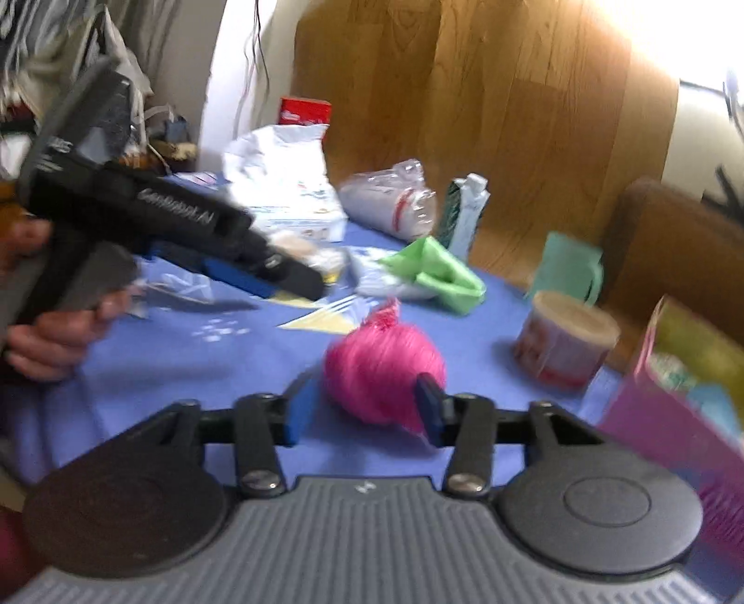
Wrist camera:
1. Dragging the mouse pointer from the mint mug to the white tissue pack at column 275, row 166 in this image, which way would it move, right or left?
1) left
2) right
1
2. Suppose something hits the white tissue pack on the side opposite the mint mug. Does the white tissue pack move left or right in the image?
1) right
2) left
1
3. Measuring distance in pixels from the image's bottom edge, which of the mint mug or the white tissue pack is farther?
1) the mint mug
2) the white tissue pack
2
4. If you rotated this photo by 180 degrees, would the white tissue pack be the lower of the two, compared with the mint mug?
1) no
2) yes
2
